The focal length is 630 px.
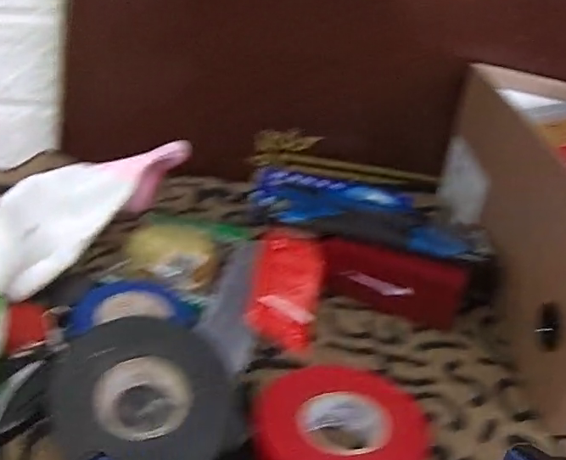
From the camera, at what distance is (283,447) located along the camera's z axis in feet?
0.802

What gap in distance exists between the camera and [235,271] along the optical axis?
0.360 meters

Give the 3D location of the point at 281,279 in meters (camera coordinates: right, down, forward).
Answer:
(-0.001, 0.027, 0.351)

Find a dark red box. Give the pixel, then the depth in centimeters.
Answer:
(395, 280), 35.8 centimeters

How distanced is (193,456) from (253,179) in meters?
0.309

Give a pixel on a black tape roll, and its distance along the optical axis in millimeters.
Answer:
[145,397], 251 millimeters

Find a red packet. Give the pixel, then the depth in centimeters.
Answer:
(286, 275), 35.6 centimeters

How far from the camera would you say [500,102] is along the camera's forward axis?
1.323 ft

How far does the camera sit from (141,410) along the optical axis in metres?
0.246

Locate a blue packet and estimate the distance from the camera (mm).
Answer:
[329,195], 413 mm

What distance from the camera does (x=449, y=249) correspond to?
36.2cm

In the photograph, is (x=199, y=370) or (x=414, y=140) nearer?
(x=199, y=370)

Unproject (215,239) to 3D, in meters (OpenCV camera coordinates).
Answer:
(-0.040, 0.005, 0.374)

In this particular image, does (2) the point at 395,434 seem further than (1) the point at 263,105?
No

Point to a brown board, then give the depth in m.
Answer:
(329, 50), 0.469 m

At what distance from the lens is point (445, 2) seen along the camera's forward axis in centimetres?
45.4

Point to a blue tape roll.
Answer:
(129, 305)

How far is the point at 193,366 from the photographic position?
258 mm

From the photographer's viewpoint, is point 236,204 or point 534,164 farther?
point 236,204

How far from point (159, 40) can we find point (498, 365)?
328 mm

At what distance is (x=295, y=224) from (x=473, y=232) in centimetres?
11.9

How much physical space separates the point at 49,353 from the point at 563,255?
10.27 inches

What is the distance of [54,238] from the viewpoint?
33.9cm
